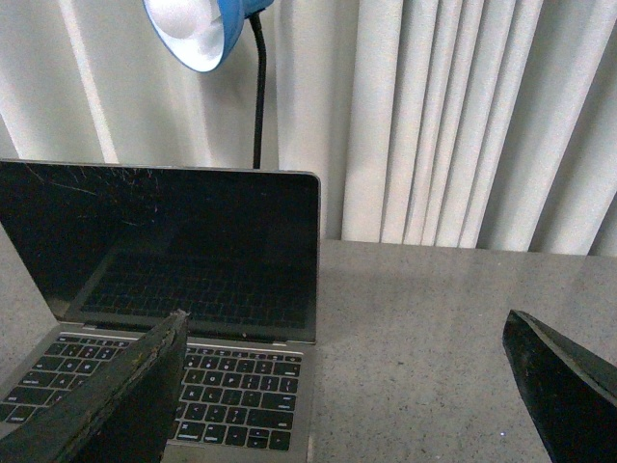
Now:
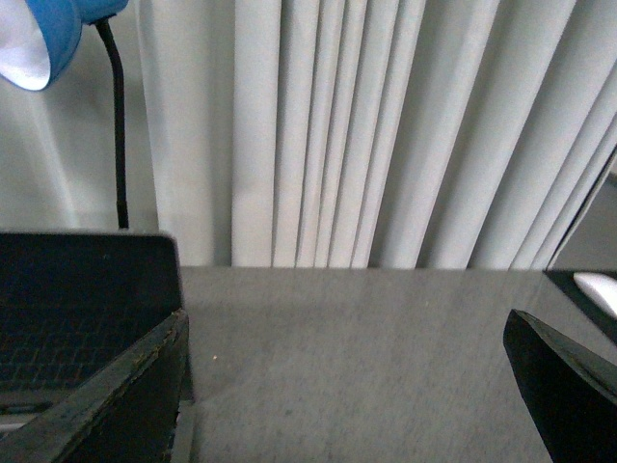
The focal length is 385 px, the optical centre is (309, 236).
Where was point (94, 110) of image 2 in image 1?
[236, 96]
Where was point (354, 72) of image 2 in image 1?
[472, 48]
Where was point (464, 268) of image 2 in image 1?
[585, 254]
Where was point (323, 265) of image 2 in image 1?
[430, 243]
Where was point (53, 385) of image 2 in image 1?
[205, 313]
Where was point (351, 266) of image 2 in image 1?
[459, 245]
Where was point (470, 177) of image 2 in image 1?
[596, 154]
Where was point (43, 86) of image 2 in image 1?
[214, 67]
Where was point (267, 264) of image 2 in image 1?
[376, 239]
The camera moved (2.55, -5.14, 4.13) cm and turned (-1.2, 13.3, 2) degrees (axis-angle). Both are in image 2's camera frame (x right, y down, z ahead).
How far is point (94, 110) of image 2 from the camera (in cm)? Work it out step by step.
Same point in image 1: (236, 96)
Lens distortion: small
Without the rotation = (236, 96) rotated by (1.2, -13.3, -2) degrees = (131, 80)
Parallax in x = 131 − 94 = 37 px
Pixels from centre = 131 − 309 = -178 px
Depth = (focal length × move right − pixels from centre × move ahead) ÷ parallax = (385 × 2.55 − (-178) × 4.13) ÷ 37 = (981.75 − (-735.14)) ÷ 37 = 1716.89 ÷ 37 = 46.4 cm
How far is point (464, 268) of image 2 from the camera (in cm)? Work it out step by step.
Same point in image 1: (585, 254)
Lens distortion: small
Without the rotation = (585, 254) rotated by (1.2, -13.3, -2) degrees = (467, 237)
Parallax in y = 237 − 268 = -31 px
Pixels from centre = 237 − 236 = 1 px
Depth = (focal length × move down − pixels from centre × move ahead) ÷ parallax = (385 × (-5.14) − 1 × 4.13) ÷ (-31) = (-1978.9 − 4.13) ÷ (-31) = -1983.03 ÷ (-31) = 64.0 cm
